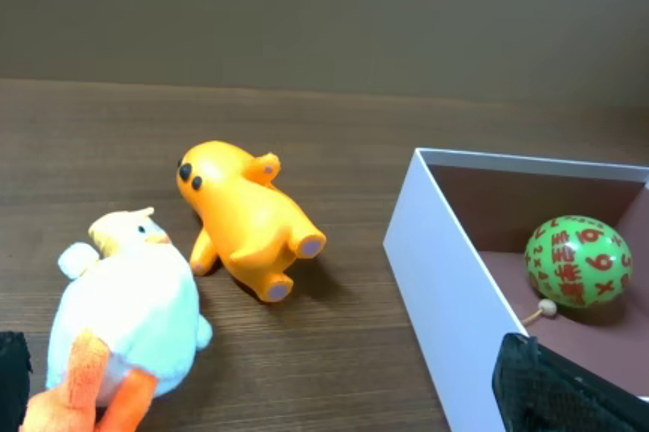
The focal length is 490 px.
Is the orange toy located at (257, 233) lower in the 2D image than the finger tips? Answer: Nope.
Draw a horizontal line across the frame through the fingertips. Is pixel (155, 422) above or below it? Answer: Below.
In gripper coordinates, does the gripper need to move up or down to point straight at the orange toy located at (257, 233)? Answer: Down.
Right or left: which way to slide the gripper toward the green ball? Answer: Right.
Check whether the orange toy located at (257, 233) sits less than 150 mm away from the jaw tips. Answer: Nope.
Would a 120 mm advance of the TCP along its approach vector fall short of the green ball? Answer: Yep.
